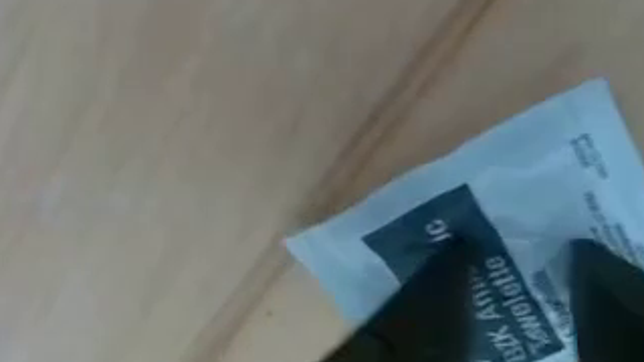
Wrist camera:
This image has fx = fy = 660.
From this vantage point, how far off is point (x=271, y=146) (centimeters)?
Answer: Estimated at 10.1 centimeters.
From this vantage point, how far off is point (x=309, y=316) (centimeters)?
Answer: Estimated at 11.5 centimeters.
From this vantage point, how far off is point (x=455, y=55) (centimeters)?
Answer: Estimated at 9.0 centimeters.
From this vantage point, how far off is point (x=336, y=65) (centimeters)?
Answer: Estimated at 9.4 centimeters.
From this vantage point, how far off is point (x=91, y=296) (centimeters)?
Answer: Estimated at 11.9 centimeters.
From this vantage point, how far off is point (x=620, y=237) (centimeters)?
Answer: Estimated at 9.8 centimeters.
